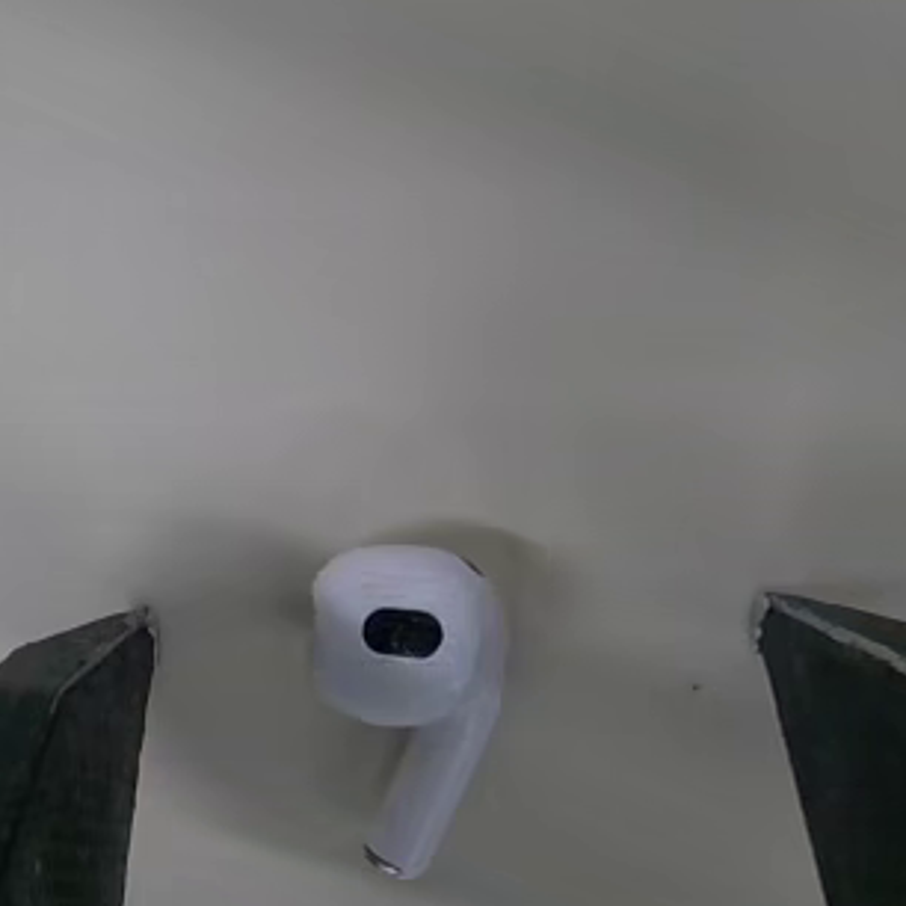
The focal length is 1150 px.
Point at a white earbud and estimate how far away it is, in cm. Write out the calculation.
Pixel: (410, 626)
Edges: (344, 712), (498, 712)
Span in the image = 498 - 344 = 154 px
Actual span ≈ 1.5 cm
Distance = focal length × actual span / span in the image = 1150 × 1.5 / 154 = 11.2 cm
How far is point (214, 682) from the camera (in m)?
0.115
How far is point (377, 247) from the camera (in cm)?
10.4
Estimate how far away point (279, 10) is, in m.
0.098
